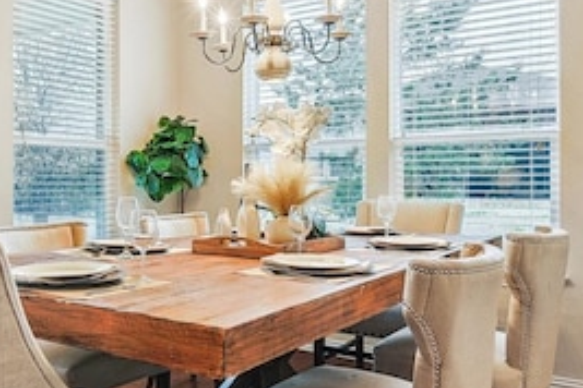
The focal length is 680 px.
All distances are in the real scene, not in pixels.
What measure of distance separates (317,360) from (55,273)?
2036 millimetres

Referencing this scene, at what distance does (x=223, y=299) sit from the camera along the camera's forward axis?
1.48 metres

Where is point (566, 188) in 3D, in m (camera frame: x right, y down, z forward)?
(1.33, -0.03, 3.68)

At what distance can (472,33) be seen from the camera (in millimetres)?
3914

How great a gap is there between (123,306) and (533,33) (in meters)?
3.08

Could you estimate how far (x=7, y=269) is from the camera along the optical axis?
1.07 m

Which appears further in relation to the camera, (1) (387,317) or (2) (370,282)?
(1) (387,317)

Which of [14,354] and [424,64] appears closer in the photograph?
[14,354]

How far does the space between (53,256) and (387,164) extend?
2.40m

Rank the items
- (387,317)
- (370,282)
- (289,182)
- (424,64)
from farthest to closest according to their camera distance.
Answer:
(424,64) → (387,317) → (289,182) → (370,282)

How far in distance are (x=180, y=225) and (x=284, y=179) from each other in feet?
3.54

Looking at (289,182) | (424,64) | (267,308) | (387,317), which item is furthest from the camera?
(424,64)

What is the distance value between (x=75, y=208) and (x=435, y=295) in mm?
3056

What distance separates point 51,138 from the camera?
12.7 feet

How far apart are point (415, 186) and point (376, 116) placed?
18.3 inches

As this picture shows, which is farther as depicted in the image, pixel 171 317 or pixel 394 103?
pixel 394 103

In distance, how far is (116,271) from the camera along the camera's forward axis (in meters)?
1.69

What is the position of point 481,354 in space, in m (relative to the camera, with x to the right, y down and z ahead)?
(0.43, 0.37, 1.69)

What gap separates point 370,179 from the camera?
4151 millimetres

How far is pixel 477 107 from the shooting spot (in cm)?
391

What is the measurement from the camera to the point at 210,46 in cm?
471

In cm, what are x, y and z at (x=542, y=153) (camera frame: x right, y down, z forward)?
(125, -21, 376)

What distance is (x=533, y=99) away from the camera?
3783mm
